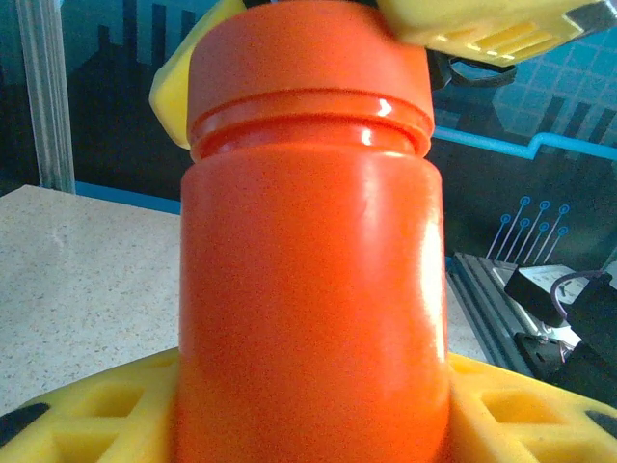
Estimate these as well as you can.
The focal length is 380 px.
Please give distance of the spot at pixel (417, 150) from the spot at pixel (551, 218). Use centimetres.
Answer:
~72.2 cm
camera to the spot at pixel (540, 97) distance pls
Use centimetres.
Answer:
~57.5 cm
The spot at pixel (109, 152) is how far from the camera? Use centimetres.
Answer:
~64.2 cm
Range to the spot at pixel (160, 246)? Use centimetres.
Answer:
~53.1 cm
Estimate depth: the spot at pixel (417, 150). Use centimetres.
Answer:
~7.0 cm
